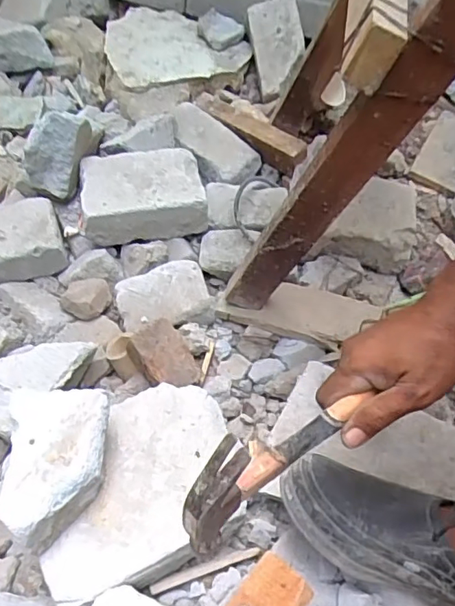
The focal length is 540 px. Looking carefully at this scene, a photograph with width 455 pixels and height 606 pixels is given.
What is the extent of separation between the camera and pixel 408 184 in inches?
40.35

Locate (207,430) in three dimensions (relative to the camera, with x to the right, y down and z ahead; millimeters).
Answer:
(-25, 159, 657)

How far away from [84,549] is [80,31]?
43.88 inches

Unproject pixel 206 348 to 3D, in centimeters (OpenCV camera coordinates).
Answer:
(-3.2, 7.0, 80.5)

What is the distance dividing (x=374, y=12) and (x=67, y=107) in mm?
773

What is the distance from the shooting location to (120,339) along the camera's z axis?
0.799 metres

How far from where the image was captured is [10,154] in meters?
1.035

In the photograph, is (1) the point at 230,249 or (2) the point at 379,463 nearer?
(2) the point at 379,463

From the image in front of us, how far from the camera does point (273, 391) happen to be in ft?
2.532

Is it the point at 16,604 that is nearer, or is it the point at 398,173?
the point at 16,604

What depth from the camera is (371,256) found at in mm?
930

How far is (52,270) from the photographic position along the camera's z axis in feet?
2.934

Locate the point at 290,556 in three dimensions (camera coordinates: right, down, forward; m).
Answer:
(0.069, 0.279, 0.571)

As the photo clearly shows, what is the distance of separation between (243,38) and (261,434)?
898 millimetres

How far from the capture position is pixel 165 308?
0.838 m

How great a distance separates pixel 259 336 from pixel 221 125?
43.3 centimetres

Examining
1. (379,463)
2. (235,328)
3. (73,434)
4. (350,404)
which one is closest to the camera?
(350,404)

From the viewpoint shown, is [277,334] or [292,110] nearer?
[277,334]

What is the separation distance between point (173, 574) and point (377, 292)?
55.7cm

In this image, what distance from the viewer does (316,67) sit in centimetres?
95.8

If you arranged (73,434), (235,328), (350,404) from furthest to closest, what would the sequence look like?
(235,328) > (73,434) > (350,404)

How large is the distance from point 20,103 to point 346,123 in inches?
28.61

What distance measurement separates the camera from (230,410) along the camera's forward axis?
0.765 metres
